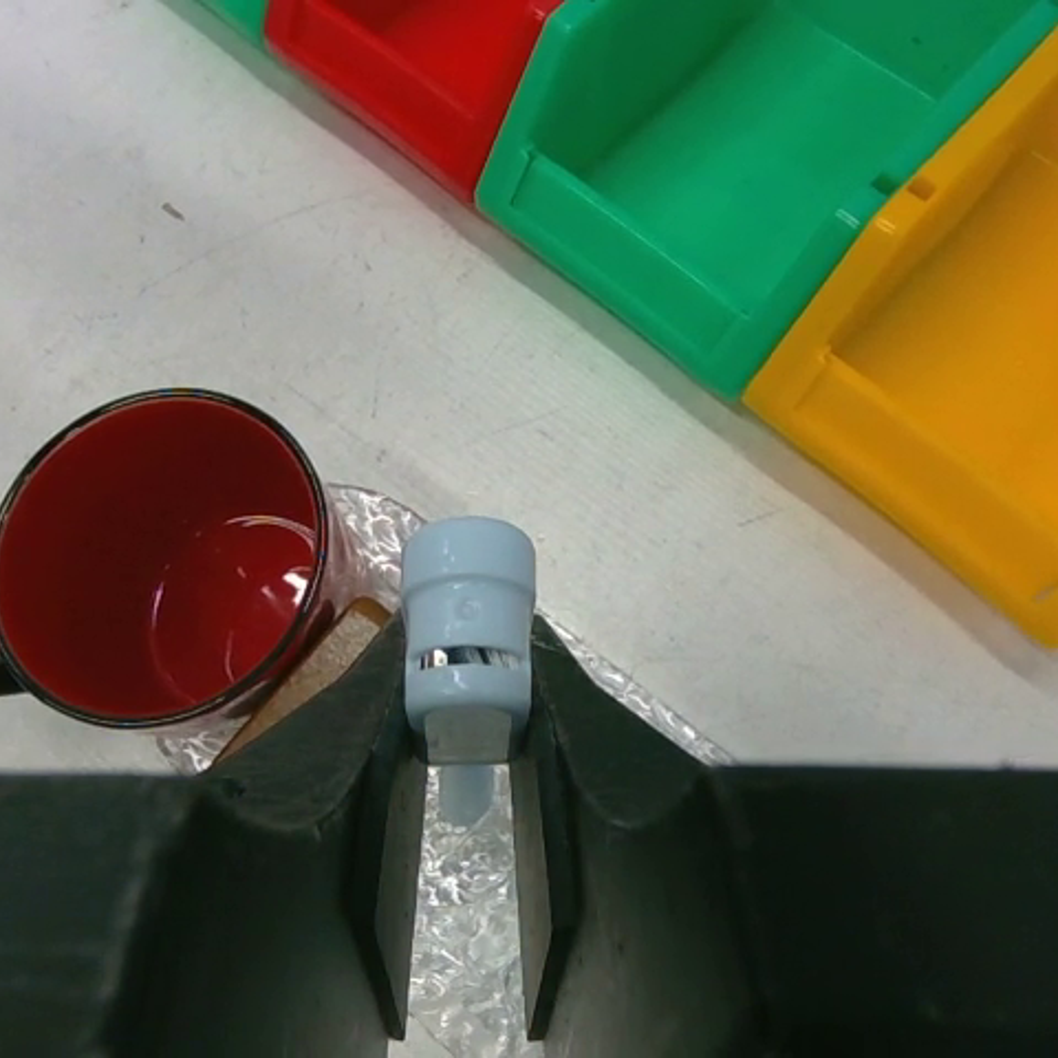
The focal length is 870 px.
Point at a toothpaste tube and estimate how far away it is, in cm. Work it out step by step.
Position in the image: (470, 596)
Edge pixels: (406, 672), (527, 672)
Size in the image = 527 − 406 = 121 px
Physical size ≈ 1.3 cm
Distance from the camera = focal length × physical size / size in the image = 870 × 1.3 / 121 = 9.3 cm
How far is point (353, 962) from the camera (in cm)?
8.7
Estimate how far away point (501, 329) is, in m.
0.327
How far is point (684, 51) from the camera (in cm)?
33.2
